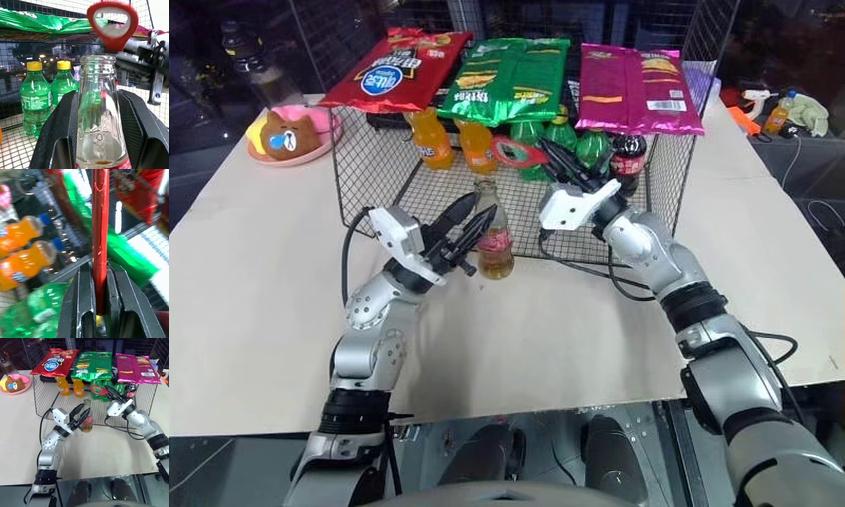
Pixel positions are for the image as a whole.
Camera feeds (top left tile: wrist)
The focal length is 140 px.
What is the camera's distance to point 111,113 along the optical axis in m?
0.09

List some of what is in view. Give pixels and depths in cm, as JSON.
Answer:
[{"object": "red bottle opener", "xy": [115, 42], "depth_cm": 12.5}]

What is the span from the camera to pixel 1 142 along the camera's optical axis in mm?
292

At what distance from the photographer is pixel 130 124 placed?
0.07m

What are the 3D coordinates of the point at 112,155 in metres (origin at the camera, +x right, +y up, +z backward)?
(0.018, -0.045, -0.087)

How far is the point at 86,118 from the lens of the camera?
0.09 m

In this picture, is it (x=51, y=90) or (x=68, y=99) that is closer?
(x=68, y=99)

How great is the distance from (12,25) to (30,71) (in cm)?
15.7

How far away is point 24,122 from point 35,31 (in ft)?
0.76

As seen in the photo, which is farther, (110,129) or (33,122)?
(33,122)

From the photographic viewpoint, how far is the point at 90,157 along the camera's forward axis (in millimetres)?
89

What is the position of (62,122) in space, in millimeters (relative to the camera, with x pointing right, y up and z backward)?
(-10, -17, -64)

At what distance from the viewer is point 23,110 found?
30.0cm

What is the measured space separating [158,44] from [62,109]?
0.12m

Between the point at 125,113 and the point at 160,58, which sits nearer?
the point at 125,113

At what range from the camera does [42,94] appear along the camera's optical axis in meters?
0.28

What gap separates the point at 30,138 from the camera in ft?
1.00

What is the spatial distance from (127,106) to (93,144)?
3.3 cm
